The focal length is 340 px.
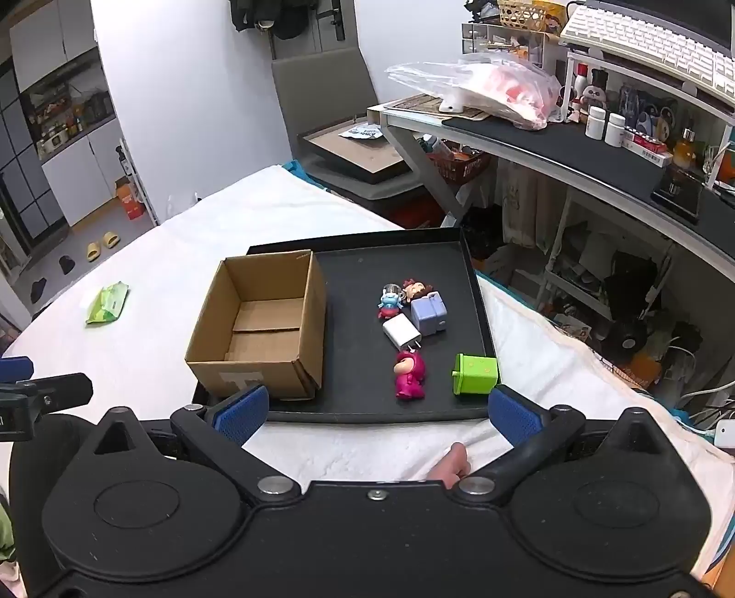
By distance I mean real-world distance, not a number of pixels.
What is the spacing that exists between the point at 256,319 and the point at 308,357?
0.169 m

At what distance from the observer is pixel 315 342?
423 mm

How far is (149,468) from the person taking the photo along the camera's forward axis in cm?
5.2

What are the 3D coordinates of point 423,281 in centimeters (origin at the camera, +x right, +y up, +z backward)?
(7.3, 3.6, -54.0)

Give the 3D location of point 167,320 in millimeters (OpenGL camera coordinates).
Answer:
(-381, -30, -539)

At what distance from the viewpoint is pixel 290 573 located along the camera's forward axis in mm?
36

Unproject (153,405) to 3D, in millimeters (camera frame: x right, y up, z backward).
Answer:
(-334, -152, -416)

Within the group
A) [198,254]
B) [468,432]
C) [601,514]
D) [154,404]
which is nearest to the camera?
[601,514]

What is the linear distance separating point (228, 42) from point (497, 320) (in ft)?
5.852

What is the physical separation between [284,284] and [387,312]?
0.536 ft

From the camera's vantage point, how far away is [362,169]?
2.658ft

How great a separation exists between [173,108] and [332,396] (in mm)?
1653

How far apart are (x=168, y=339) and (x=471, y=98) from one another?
642 mm

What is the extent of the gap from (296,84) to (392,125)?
1.901 feet

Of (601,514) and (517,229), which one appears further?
(517,229)

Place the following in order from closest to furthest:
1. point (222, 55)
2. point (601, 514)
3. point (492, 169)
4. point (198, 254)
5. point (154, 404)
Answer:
1. point (601, 514)
2. point (154, 404)
3. point (198, 254)
4. point (492, 169)
5. point (222, 55)

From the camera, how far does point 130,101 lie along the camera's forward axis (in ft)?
3.561

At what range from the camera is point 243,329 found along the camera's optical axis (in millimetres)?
496

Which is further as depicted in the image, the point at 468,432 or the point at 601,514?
the point at 468,432

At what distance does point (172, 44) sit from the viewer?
1048 mm

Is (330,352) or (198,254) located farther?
(198,254)

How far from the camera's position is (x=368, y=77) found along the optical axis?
3.452 feet

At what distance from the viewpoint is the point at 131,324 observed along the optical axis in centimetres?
54.4
